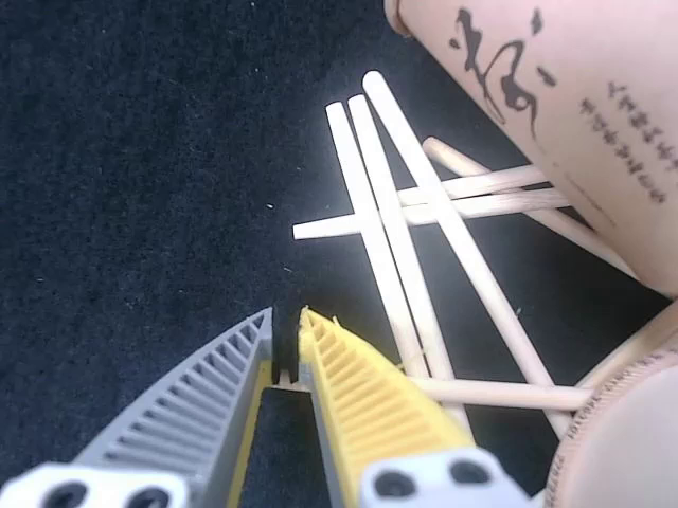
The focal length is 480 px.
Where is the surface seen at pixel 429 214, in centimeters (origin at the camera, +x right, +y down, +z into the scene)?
(2.9, -1.0, 13.8)

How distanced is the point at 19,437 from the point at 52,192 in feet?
0.24

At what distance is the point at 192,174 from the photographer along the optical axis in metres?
0.14

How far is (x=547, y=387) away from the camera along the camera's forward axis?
13.2cm

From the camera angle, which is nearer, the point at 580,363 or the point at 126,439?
the point at 126,439

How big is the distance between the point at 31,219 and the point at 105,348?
0.04 metres

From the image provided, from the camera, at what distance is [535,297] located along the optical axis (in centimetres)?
13.9

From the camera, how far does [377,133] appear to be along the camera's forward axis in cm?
14.4

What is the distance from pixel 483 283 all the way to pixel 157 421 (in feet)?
0.29

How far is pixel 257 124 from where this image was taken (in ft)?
0.47

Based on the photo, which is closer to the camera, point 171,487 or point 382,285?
point 171,487

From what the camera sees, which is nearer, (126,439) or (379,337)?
(126,439)

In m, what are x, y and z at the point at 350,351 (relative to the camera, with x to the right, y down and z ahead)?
(0.005, 0.024, 0.109)

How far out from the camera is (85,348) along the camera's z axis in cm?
14.1

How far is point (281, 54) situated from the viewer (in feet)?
0.48

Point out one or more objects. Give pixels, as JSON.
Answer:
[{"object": "cup", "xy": [572, 115]}]

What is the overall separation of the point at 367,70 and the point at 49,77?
9.8 cm

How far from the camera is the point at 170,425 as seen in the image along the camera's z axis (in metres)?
0.09
